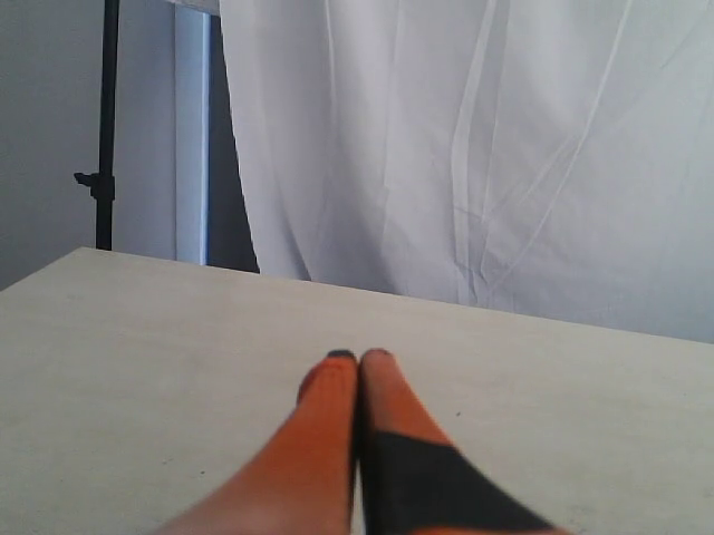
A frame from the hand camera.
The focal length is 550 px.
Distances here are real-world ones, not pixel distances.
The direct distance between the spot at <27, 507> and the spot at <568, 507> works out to 14.2in.
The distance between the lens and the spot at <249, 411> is 17.7in.
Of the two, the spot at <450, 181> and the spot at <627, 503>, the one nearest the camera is the spot at <627, 503>.
